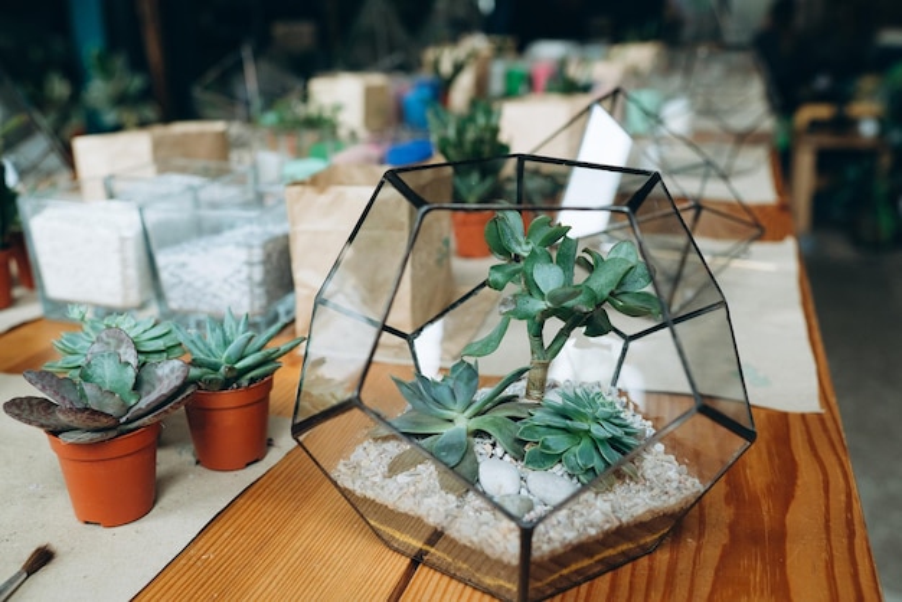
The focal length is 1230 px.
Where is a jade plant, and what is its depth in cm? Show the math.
Position in the image: (539, 412)
Edges: (473, 481), (617, 242)
Span in pixels = sqrt((617 - 473)^2 + (481 - 242)^2) = 279 px
Actual span: about 14.0 cm
Depth = focal length * actual span / span in pixels = 1230 * 14.0 / 279 = 61.7 cm
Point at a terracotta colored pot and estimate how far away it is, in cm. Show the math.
Position in the image: (111, 475)
Edges: (67, 488), (156, 464)
Span in pixels = sqrt((156 - 67)^2 + (488 - 464)^2) = 92 px
Actual span: about 4.7 cm
Depth = focal length * actual span / span in pixels = 1230 * 4.7 / 92 = 62.8 cm
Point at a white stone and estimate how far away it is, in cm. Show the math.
Position in the image: (549, 487)
Edges: (526, 481), (574, 491)
Span in pixels = sqrt((574 - 526)^2 + (491 - 481)^2) = 49 px
Actual span: about 2.4 cm
Depth = focal length * actual span / span in pixels = 1230 * 2.4 / 49 = 60.2 cm
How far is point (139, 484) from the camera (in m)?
0.641
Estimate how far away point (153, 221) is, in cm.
86.2
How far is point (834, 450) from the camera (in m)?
0.725
